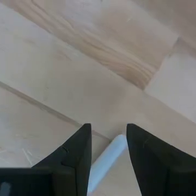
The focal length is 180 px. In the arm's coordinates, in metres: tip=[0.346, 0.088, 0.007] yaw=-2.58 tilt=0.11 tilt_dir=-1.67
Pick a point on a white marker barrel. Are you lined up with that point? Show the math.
White marker barrel: at (105, 158)
Spot straight below the gripper: (105, 117)
Error right in the image ≈ 0.001 m
Error up in the image ≈ -0.032 m
Image right, in the arm's axes = (cos(yaw), sin(yaw)) = (cos(-2.58), sin(-2.58)) = (-0.846, -0.533)
Image up, in the arm's axes = (-sin(yaw), cos(yaw)) = (0.533, -0.846)
Move = error right × image right + error up × image up = 0.001 × (-0.846, -0.533) + (-0.032) × (0.533, -0.846) = (-0.018, 0.027) m
Target = tip + move = (0.346, 0.088) + (-0.018, 0.027) = (0.328, 0.115) m
Distance to move = √((-0.018)² + 0.027²) = 0.032 m
Lined up (within 0.02 m)? 0.032 ≥ 0.02, so no
